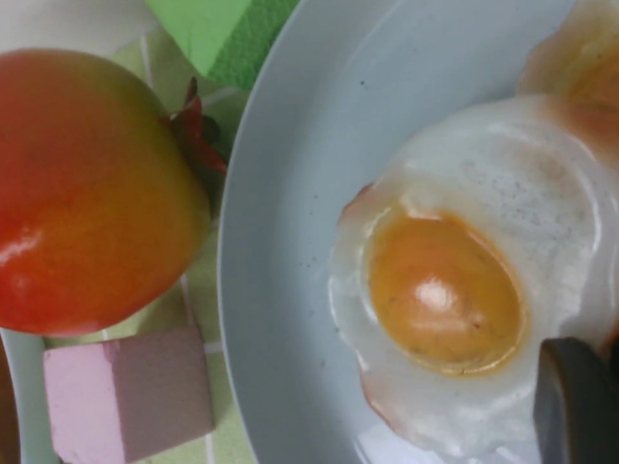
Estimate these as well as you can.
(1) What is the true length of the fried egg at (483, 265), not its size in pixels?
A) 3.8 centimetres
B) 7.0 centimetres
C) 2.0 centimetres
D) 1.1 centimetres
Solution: B
